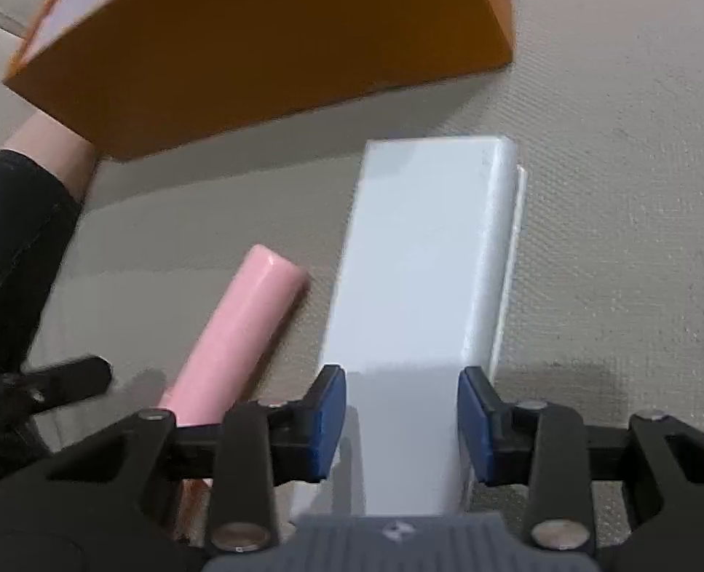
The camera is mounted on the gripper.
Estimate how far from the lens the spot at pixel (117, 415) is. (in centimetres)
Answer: 28.7
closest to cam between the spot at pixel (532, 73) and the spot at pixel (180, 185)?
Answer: spot at pixel (532, 73)
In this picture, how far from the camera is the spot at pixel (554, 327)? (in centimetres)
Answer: 17.8
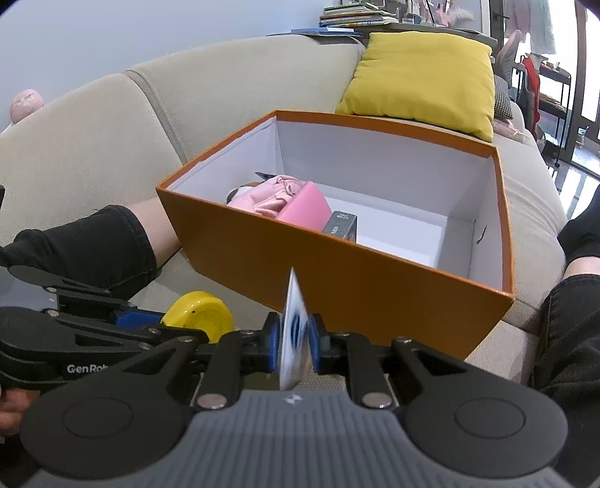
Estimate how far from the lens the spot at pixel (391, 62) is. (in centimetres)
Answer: 65.0
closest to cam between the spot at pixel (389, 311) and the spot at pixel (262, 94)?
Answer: spot at pixel (389, 311)
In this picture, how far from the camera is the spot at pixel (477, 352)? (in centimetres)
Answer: 21.0
